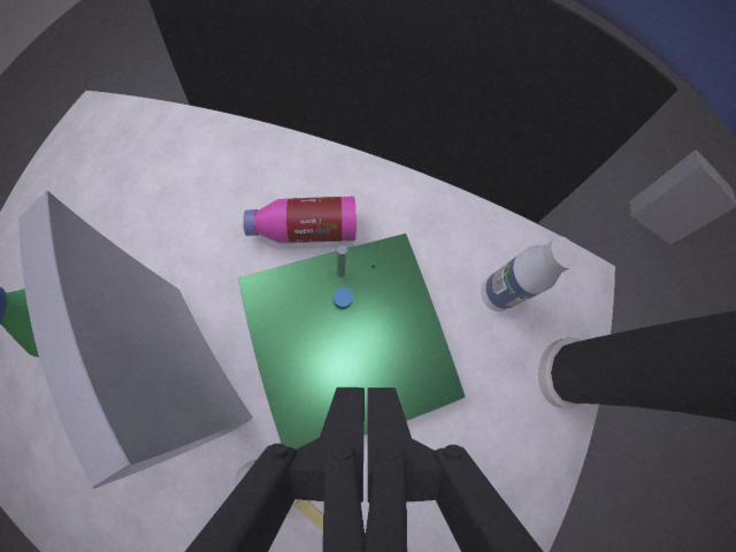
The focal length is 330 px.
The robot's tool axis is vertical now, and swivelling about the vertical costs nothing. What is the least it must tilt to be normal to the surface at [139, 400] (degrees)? 90
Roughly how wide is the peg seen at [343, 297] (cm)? 2
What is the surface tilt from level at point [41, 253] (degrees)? 0
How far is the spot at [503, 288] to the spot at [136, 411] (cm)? 33
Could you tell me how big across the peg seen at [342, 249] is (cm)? 1
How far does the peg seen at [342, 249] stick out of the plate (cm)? 7
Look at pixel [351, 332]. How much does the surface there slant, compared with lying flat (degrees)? 0
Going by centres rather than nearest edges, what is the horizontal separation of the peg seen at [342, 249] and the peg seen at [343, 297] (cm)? 3
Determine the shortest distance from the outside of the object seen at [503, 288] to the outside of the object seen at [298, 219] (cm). 16
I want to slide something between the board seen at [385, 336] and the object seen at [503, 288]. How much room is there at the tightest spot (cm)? 7
